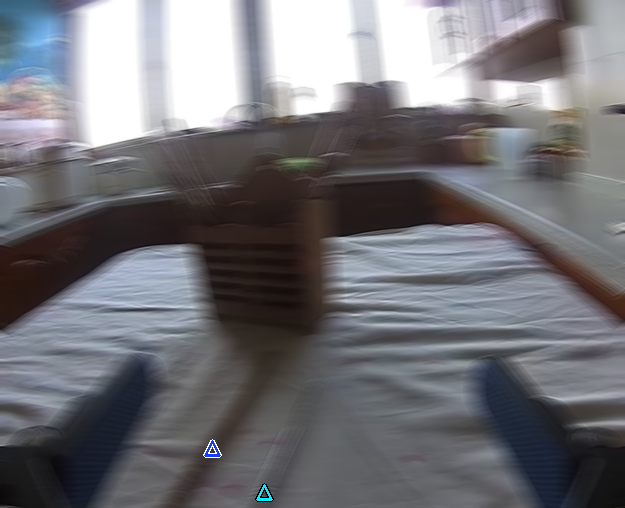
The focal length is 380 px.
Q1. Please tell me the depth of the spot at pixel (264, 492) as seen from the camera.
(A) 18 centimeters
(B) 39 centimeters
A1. A

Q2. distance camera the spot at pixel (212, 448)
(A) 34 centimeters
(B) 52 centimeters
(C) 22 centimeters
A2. C

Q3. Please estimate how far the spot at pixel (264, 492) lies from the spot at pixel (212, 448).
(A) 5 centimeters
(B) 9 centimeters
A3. A

